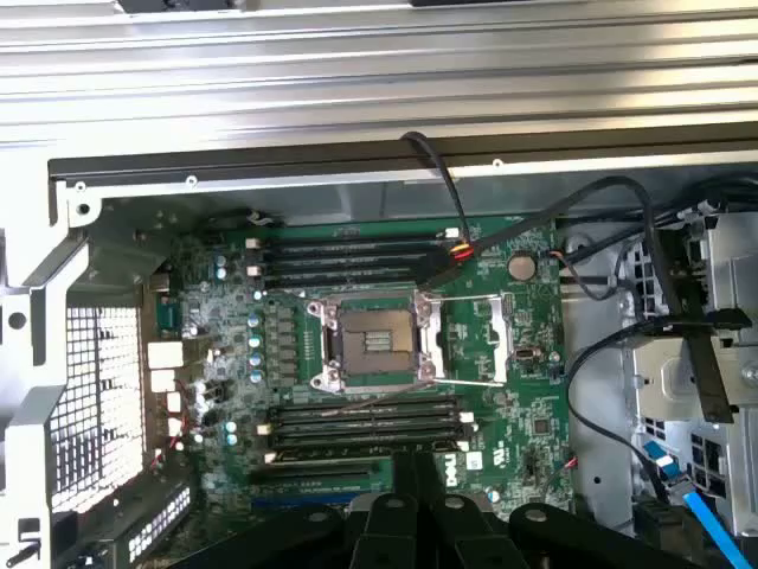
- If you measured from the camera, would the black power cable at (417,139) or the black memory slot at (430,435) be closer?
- Between the black power cable at (417,139) and the black memory slot at (430,435), the lens is nearest to the black power cable.
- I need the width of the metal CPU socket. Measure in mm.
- The breadth of the metal CPU socket is about 55 mm.
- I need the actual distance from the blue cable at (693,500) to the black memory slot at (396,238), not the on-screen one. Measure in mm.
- The black memory slot at (396,238) lies at a distance from the blue cable at (693,500) of about 245 mm.
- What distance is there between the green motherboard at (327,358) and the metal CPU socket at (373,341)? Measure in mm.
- The vector from the green motherboard at (327,358) to the metal CPU socket at (373,341) has a length of 37 mm.
